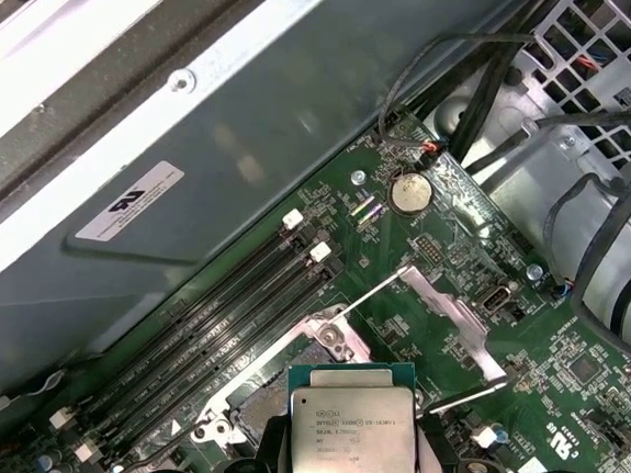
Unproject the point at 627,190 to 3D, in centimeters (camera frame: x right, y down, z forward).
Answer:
(11.1, -1.6, 15.2)

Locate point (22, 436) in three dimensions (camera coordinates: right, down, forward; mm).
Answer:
(-152, 103, 221)

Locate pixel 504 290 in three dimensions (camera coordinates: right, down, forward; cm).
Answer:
(9.1, 2.6, 20.7)

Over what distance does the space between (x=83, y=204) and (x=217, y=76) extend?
33 millimetres

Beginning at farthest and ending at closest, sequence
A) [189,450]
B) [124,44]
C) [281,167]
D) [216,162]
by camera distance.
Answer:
[189,450]
[281,167]
[216,162]
[124,44]

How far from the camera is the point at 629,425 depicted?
0.683 feet

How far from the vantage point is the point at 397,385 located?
14.9 cm

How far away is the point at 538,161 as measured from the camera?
236 millimetres

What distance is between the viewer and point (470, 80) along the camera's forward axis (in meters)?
0.241

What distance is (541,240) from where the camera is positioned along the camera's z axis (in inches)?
9.02

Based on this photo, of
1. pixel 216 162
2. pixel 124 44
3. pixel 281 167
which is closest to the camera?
pixel 124 44

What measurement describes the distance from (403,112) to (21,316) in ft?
0.616

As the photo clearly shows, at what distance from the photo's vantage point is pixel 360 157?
226 mm

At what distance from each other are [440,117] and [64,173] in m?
0.208

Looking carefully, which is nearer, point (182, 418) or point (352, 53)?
point (352, 53)

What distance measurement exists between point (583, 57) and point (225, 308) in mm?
205

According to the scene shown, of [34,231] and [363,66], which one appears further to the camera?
[363,66]

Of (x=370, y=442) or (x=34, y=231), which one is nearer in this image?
(x=34, y=231)

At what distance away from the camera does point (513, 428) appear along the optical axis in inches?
8.29

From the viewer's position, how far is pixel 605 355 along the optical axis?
0.212 metres

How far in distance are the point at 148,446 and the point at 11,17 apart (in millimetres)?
265

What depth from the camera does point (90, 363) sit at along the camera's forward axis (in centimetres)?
22.2

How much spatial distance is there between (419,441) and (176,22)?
0.430 feet
